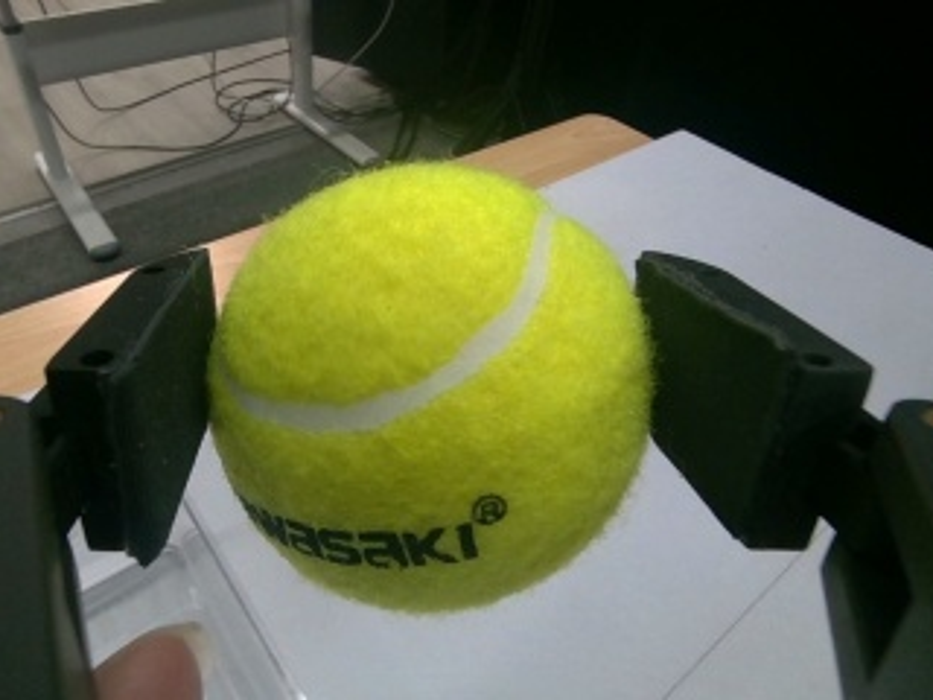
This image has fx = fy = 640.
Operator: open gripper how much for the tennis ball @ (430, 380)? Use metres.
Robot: The tennis ball @ (430, 380): about 0.054 metres.
